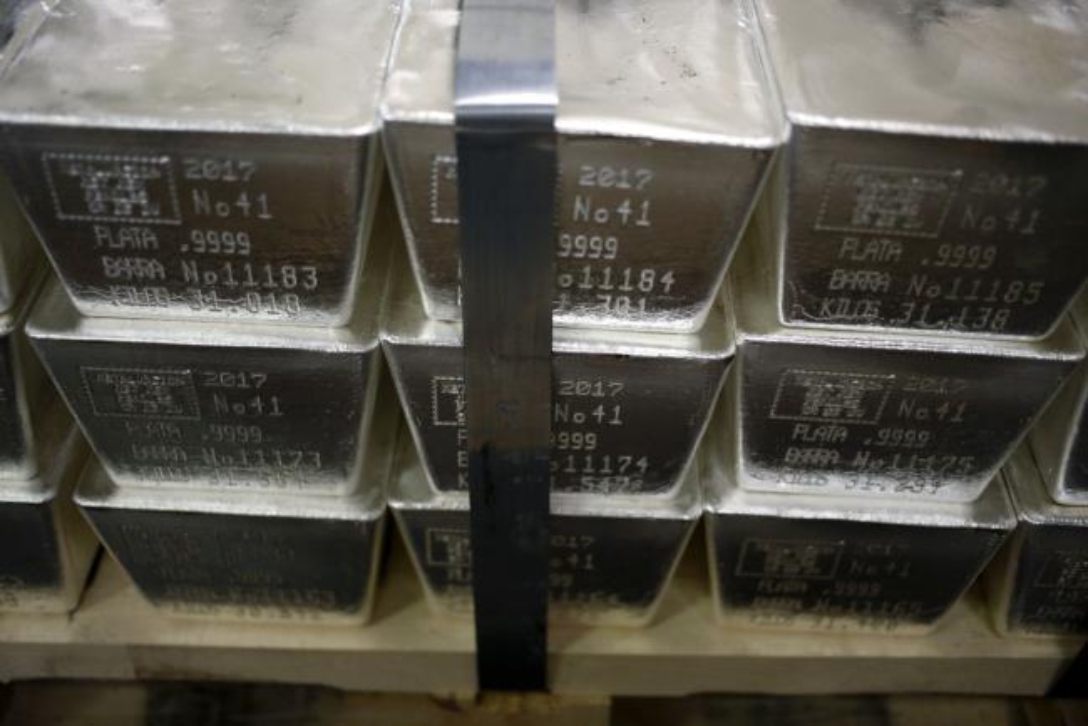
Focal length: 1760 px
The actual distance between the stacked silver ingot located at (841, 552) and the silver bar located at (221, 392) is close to 27.5 centimetres.
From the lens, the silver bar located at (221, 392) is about 70.1 centimetres away.
